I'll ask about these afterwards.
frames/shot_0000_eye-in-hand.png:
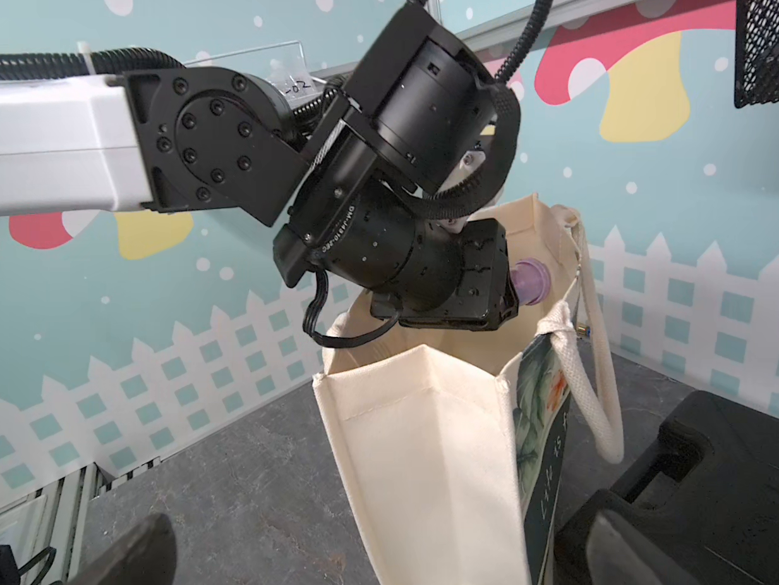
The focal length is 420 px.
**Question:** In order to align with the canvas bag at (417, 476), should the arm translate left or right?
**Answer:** right

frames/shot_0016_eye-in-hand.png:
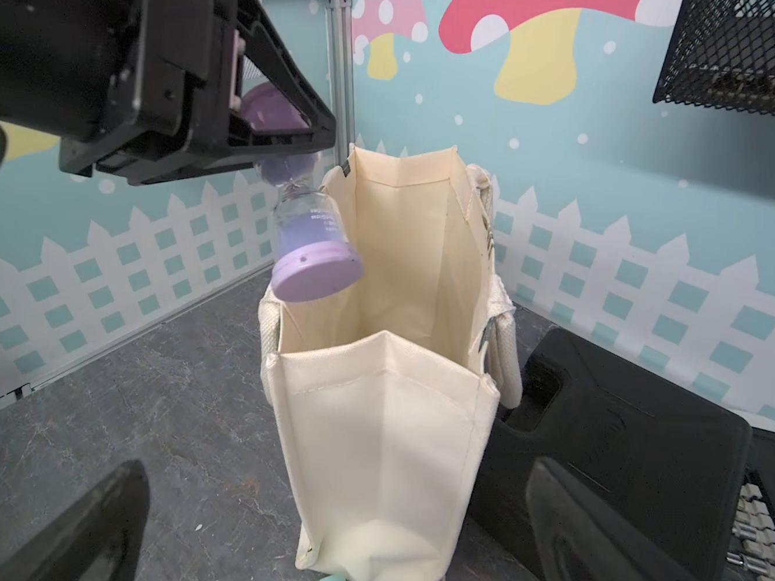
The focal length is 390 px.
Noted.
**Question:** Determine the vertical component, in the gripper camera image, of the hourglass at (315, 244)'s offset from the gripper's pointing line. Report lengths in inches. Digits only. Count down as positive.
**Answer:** -0.6

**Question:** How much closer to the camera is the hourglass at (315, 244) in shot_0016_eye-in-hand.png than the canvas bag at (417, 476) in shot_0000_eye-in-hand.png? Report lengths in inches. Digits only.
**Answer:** 3.6

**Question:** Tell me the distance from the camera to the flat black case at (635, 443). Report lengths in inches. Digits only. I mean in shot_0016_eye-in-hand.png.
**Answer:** 14.1

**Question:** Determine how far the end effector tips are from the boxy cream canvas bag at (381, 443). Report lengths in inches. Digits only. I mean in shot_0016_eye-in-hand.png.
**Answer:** 7.0

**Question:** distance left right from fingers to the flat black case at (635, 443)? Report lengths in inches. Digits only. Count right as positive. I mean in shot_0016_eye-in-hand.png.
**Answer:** 10.6

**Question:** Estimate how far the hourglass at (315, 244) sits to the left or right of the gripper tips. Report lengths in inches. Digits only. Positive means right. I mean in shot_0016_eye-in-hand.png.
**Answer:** -0.5

